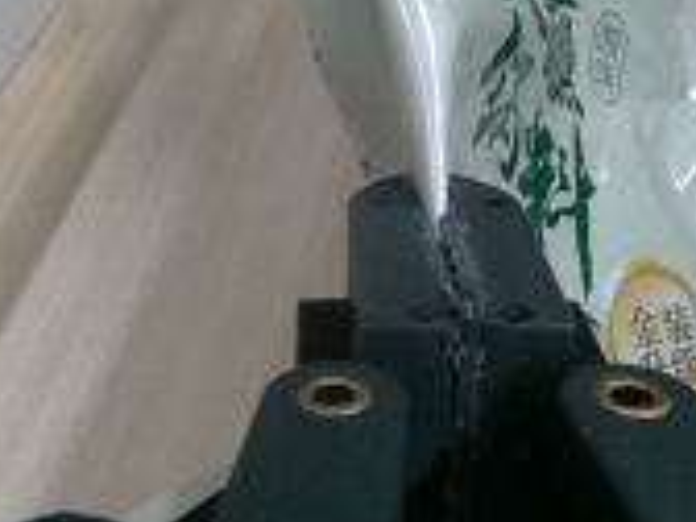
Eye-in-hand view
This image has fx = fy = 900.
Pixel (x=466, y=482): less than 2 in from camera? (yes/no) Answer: No
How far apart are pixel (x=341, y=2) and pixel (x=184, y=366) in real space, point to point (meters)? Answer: 0.112 m
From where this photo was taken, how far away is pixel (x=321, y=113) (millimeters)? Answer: 236 mm
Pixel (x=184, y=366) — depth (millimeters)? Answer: 191 mm
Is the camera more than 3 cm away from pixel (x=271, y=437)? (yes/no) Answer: Yes
